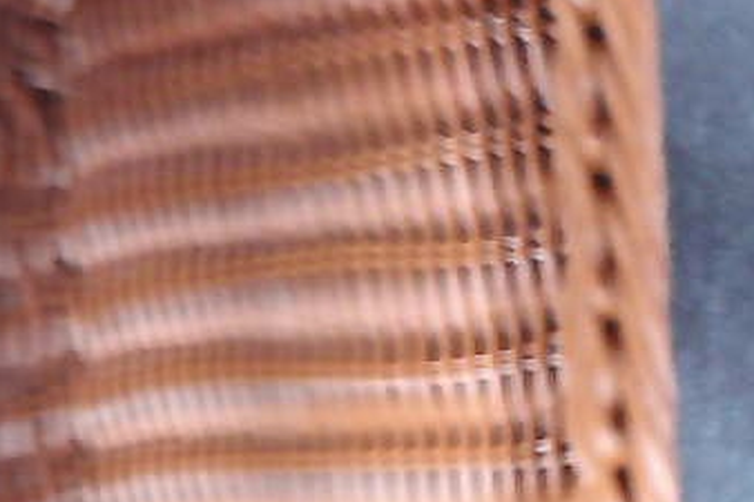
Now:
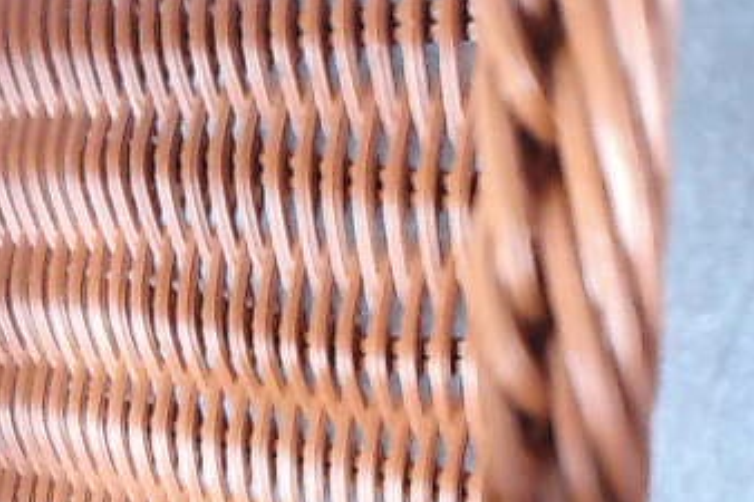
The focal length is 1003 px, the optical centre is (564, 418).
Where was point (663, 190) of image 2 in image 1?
moved
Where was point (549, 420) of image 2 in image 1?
moved
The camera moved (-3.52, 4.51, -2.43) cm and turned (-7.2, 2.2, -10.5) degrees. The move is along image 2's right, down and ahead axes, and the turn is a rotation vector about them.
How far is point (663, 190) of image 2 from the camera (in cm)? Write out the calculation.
In image 1: it moved, so can't triangulate
Estimated depth ≈ 7.8 cm
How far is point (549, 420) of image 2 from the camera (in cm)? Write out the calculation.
In image 1: it moved, so can't triangulate
Estimated depth ≈ 8.2 cm
